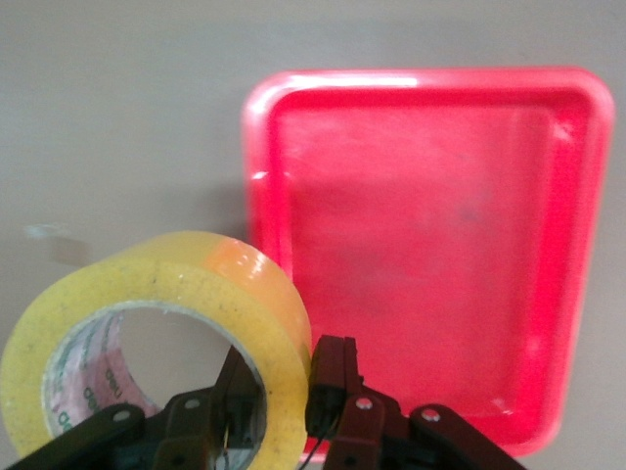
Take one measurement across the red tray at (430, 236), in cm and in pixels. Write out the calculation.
True size ≈ 27.2 cm
Edge pixels: (249, 210), (587, 269)
Size in the image = √((587 − 249)² + (269 − 210)²) = 343 px
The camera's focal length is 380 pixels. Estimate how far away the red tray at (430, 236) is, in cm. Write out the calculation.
Depth = focal length × true size ÷ size in the image = 380 × 27.2 ÷ 343 = 30.1 cm
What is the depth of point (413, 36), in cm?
28.4
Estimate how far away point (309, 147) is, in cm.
30.2
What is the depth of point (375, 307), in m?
0.34
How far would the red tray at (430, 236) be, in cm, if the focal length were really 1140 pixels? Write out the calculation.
Depth = focal length × true size ÷ size in the image = 1140 × 27.2 ÷ 343 = 90.4 cm
